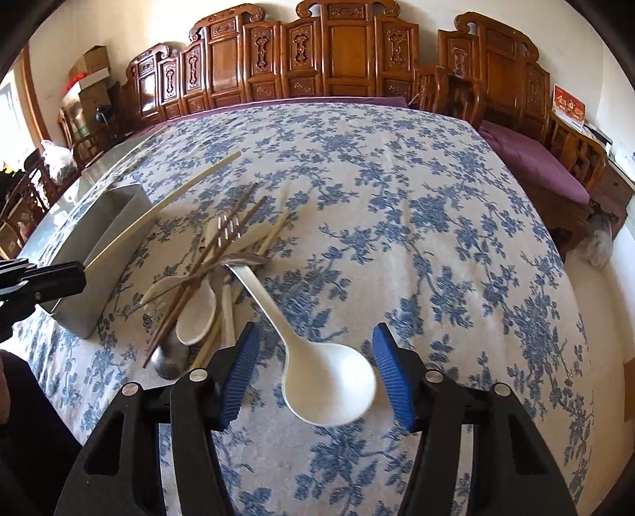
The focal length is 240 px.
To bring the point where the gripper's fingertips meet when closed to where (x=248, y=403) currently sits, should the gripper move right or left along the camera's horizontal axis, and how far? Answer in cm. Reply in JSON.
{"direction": "left", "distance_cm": 4.8}

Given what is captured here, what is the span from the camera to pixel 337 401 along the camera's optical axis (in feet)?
0.416

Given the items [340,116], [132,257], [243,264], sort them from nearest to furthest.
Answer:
[243,264]
[132,257]
[340,116]

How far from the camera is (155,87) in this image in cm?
108.6

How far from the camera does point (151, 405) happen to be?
6.0 cm

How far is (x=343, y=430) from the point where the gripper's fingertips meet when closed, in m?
0.070

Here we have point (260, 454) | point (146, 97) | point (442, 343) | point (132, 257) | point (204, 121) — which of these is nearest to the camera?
point (260, 454)

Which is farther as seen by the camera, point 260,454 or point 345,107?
point 345,107

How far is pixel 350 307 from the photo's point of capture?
0.614 ft

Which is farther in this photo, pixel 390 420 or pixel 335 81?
pixel 335 81

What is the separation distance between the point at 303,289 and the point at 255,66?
4.606 ft

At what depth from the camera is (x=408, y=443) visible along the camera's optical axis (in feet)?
0.392

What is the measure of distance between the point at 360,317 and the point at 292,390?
7.6 centimetres

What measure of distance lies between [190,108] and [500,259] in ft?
5.705

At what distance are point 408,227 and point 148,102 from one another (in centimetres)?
201.7

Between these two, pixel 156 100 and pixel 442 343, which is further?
pixel 156 100

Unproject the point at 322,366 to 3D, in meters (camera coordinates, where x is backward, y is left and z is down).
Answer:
(-0.150, -0.004, 0.064)

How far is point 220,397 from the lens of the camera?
0.068 metres

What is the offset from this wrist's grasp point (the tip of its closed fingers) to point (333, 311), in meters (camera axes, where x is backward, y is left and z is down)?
(-0.057, -0.012, -0.003)

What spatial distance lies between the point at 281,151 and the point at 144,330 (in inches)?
12.50

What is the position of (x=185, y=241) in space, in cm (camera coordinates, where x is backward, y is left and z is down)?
(-25.0, 14.9, -3.0)

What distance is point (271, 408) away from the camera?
143 mm

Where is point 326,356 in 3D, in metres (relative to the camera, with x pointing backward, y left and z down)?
(-0.154, -0.007, 0.058)

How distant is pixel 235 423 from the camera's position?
0.136 m

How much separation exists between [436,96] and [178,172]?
0.707m

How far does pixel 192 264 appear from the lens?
22.7cm

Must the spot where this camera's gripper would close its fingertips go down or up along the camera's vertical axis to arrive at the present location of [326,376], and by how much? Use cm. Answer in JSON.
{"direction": "down", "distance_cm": 3.2}
